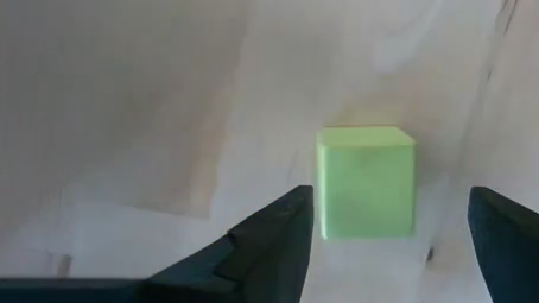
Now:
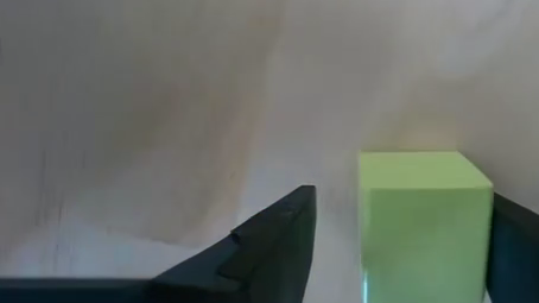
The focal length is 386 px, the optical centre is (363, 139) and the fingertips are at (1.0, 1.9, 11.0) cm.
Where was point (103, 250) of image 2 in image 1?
[100, 222]
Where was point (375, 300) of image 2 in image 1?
[332, 234]
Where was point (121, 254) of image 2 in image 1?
[117, 225]
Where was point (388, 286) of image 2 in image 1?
[342, 224]
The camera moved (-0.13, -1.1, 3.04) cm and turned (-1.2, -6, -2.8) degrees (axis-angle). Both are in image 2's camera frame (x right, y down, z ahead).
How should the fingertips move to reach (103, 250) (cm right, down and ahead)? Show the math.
Match in image 1: (100, 222)
Lens distortion: small
Corrected for the turn = (100, 222) rotated by (1.2, 6, 2.8) degrees = (153, 198)
Shift in y = 198 - 250 = -52 px
Pixels from centre = 198 - 139 = 59 px
Depth = (focal length × move down - pixels from centre × move ahead) / shift = (386 × (-1.1) - 59 × 3.04) / (-52) = (-424.6 - 179.36) / (-52) = -603.96 / (-52) = 11.6 cm
Right of the camera = (x - centre x) × depth / focal length = (103 - 363) × 11.6 / 386 = -7.8 cm
Down from the camera = (y - centre y) × depth / focal length = (250 - 139) × 11.6 / 386 = 3.3 cm
Offset = (right, down, depth) - fingertips = (-7.8, 3.3, 11.6) - (1.0, 1.9, 11.0) = (-8.8, 1.4, 0.6) cm
Would the fingertips close on that exact spot? no
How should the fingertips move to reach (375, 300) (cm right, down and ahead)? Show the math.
Match in image 1: (332, 234)
Lens distortion: small
Corrected for the turn = (332, 234) rotated by (1.2, 6, 2.8) degrees = (368, 225)
Shift in y = 225 - 300 = -75 px
Pixels from centre = 225 - 139 = 86 px
Depth = (focal length × move down - pixels from centre × move ahead) / shift = (386 × (-1.1) - 86 × 3.04) / (-75) = (-424.6 - 261.44) / (-75) = -686.04 / (-75) = 9.1 cm
Right of the camera = (x - centre x) × depth / focal length = (375 - 363) × 9.1 / 386 = 0.3 cm
Down from the camera = (y - centre y) × depth / focal length = (300 - 139) × 9.1 / 386 = 3.8 cm
Offset = (right, down, depth) - fingertips = (0.3, 3.8, 9.1) - (1.0, 1.9, 11.0) = (-0.7, 1.9, -1.9) cm
Would the fingertips close on that exact spot? maybe
